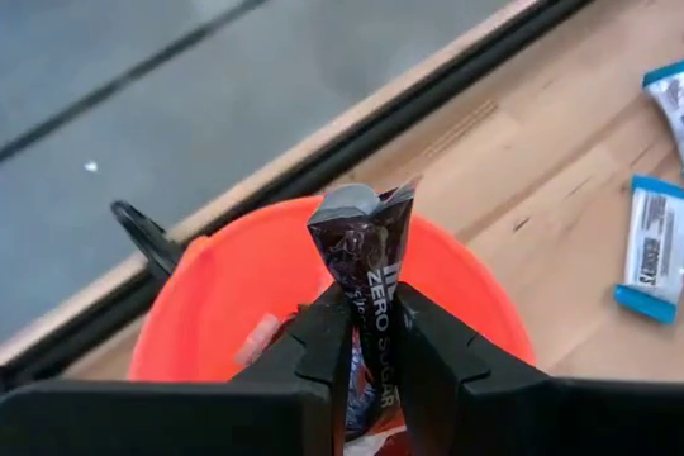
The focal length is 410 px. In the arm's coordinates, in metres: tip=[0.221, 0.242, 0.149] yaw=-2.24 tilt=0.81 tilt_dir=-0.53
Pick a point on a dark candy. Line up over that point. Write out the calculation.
Dark candy: pixel (364, 253)
Spot straight below the gripper: (373, 302)
Error right in the image ~ 0.000 m
Error up in the image ~ 0.001 m
Image right, in the arm's axes = (cos(yaw), sin(yaw)) = (cos(-2.24), sin(-2.24)) = (-0.620, -0.784)
Image up, in the arm's axes = (-sin(yaw), cos(yaw)) = (0.784, -0.620)
Move = error right * image right + error up * image up = 0.000 * (-0.620, -0.784) + 0.001 * (0.784, -0.620) = (0.001, -0.001) m
New position = tip + move = (0.221, 0.242) + (0.001, -0.001) = (0.222, 0.241) m
Distance to move = sqrt(0.001**2 + (-0.001)**2) = 0.001 m
Lined up already (within 0.02 m)? 0.001 < 0.02, so yes
